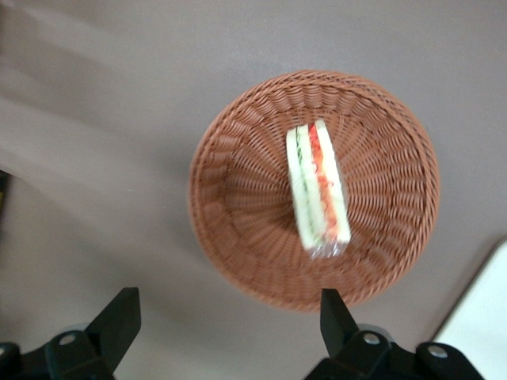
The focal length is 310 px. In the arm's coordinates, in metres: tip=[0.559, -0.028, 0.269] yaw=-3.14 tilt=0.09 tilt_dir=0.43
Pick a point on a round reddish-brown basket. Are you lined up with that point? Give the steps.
Round reddish-brown basket: pixel (230, 214)
Spot straight below the gripper: (260, 195)
Error right in the image ≈ -0.040 m
Error up in the image ≈ -0.026 m
Image right, in the arm's axes = (cos(yaw), sin(yaw)) = (cos(-3.14), sin(-3.14)) = (-1.000, -0.002)
Image up, in the arm's axes = (-sin(yaw), cos(yaw)) = (0.002, -1.000)
Move = error right × image right + error up × image up = -0.040 × (-1.000, -0.002) + (-0.026) × (0.002, -1.000) = (0.040, 0.026) m
Goal = tip + move = (0.559, -0.028) + (0.040, 0.026) = (0.599, -0.002) m
Length of the move = √(0.040² + 0.026²) = 0.048 m
Lined up (within 0.02 m)? 0.048 ≥ 0.02, so no
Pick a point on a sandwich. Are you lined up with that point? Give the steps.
Sandwich: pixel (317, 190)
Spot straight below the gripper: (260, 195)
Error right in the image ≈ 0.064 m
Error up in the image ≈ 0.024 m
Image right, in the arm's axes = (cos(yaw), sin(yaw)) = (cos(-3.14), sin(-3.14)) = (-1.000, -0.002)
Image up, in the arm's axes = (-sin(yaw), cos(yaw)) = (0.002, -1.000)
Move = error right × image right + error up × image up = 0.064 × (-1.000, -0.002) + 0.024 × (0.002, -1.000) = (-0.064, -0.024) m
Goal = tip + move = (0.559, -0.028) + (-0.064, -0.024) = (0.495, -0.052) m
Length of the move = √((-0.064)² + (-0.024)²) = 0.068 m
Lined up (within 0.02 m)? 0.068 ≥ 0.02, so no
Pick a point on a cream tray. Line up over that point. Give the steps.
Cream tray: pixel (485, 317)
Spot straight below the gripper: (260, 195)
Error right in the image ≈ 0.317 m
Error up in the image ≈ -0.176 m
Image right, in the arm's axes = (cos(yaw), sin(yaw)) = (cos(-3.14), sin(-3.14)) = (-1.000, -0.002)
Image up, in the arm's axes = (-sin(yaw), cos(yaw)) = (0.002, -1.000)
Move = error right × image right + error up × image up = 0.317 × (-1.000, -0.002) + (-0.176) × (0.002, -1.000) = (-0.317, 0.175) m
Goal = tip + move = (0.559, -0.028) + (-0.317, 0.175) = (0.242, 0.147) m
Length of the move = √((-0.317)² + 0.175²) = 0.362 m
Lined up before the move (within 0.02 m)? 0.362 ≥ 0.02, so no
